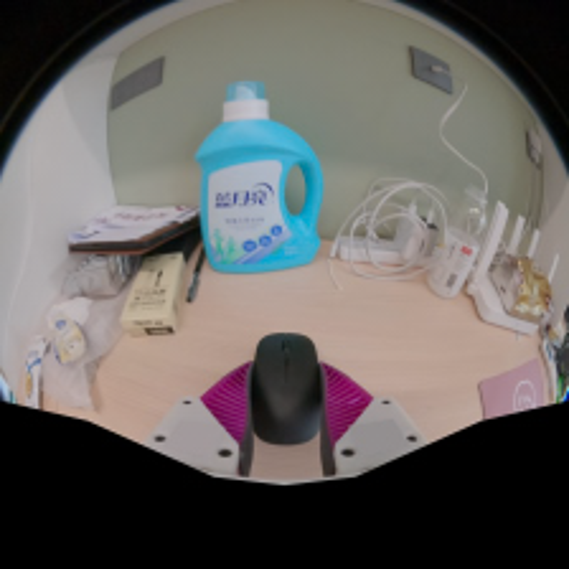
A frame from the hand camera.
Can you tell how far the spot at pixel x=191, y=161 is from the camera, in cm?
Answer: around 35.8 centimeters
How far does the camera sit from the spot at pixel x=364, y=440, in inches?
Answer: around 2.7 inches
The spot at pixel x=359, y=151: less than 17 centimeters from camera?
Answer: no
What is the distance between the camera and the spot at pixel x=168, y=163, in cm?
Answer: around 36.2 centimeters
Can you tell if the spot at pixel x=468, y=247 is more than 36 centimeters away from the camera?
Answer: no
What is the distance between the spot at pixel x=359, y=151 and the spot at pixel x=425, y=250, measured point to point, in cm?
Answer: around 20.0 centimeters
